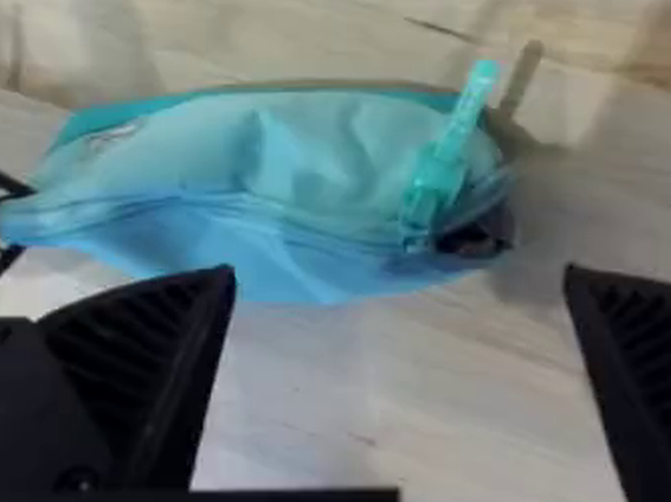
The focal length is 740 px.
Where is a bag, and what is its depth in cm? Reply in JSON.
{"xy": [324, 187], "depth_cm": 27.1}
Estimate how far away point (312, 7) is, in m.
0.333
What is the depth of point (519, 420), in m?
0.358
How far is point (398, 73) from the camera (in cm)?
33.0
